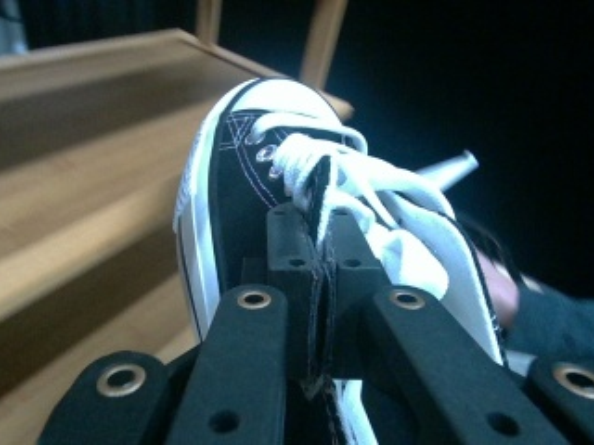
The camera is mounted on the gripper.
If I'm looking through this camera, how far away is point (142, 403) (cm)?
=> 5.3 centimetres
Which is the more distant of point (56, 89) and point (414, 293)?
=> point (56, 89)
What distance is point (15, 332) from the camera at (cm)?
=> 33.0 centimetres
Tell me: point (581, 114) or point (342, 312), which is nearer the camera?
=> point (342, 312)
